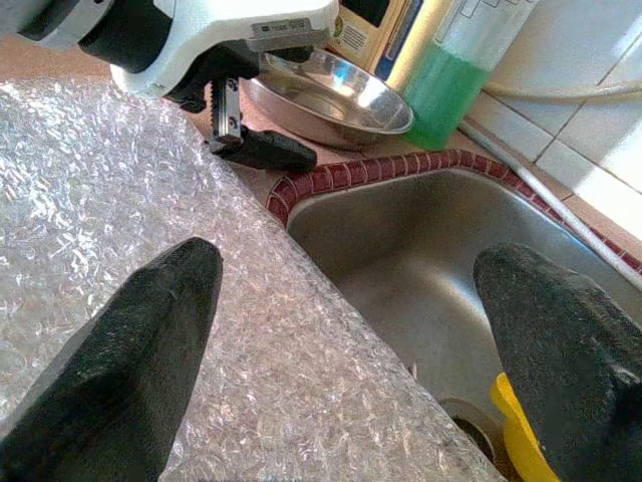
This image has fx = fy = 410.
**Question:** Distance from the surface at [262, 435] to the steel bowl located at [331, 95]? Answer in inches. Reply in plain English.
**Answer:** The distance is about 13.1 in.

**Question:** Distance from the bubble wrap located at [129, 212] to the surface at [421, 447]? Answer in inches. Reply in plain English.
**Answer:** The distance is about 5.4 in.

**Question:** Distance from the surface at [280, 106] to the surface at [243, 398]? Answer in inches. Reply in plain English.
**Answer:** The distance is about 8.5 in.

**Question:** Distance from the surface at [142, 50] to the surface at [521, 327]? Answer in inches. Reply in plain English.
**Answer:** The distance is about 6.9 in.

